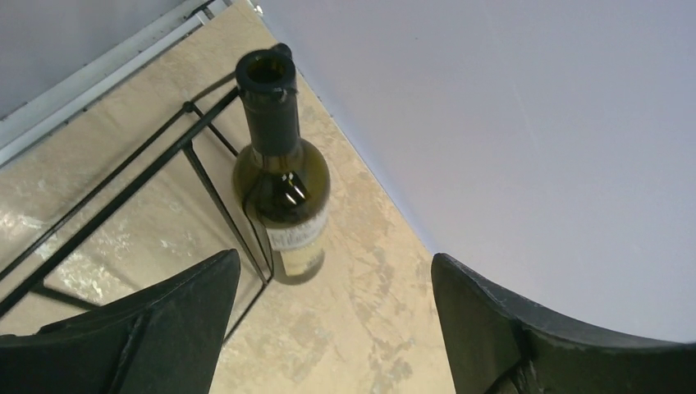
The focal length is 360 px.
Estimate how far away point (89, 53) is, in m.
0.31
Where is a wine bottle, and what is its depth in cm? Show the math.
Location: (281, 184)
Endpoints: (232, 181), (320, 153)
Size in pixels = √((320 − 232)² + (181 − 153)²) = 92 px
Real size ≈ 6.6 cm
Distance from the camera = focal length × real size ÷ size in pixels = 360 × 6.6 ÷ 92 = 25.8 cm
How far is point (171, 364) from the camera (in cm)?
9.3
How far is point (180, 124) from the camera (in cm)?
36.3
